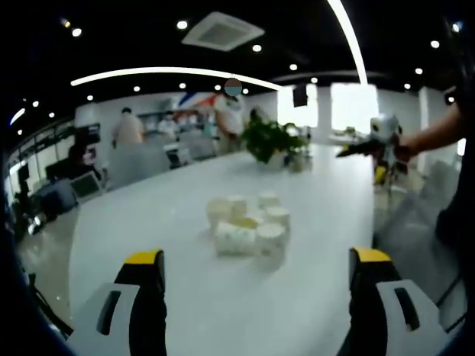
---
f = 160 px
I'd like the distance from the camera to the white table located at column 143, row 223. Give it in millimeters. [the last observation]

477

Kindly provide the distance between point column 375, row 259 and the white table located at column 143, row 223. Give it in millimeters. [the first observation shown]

591

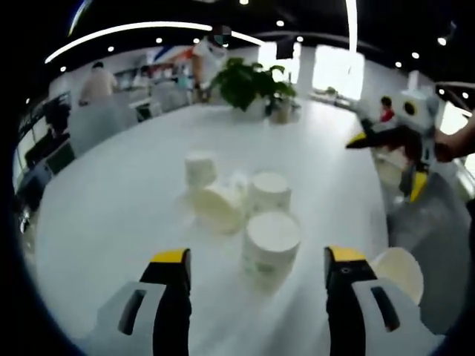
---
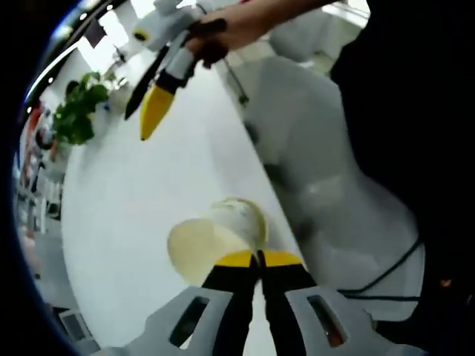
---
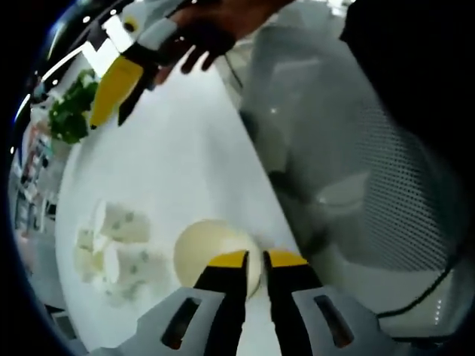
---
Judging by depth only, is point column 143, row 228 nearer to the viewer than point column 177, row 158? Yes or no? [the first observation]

yes

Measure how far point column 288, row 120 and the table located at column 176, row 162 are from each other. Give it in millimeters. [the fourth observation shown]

188

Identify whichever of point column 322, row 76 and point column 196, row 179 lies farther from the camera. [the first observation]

point column 322, row 76

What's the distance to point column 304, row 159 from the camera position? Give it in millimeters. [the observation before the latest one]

228

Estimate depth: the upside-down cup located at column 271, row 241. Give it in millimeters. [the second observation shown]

133

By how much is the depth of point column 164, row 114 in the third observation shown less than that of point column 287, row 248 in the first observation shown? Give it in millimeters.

214

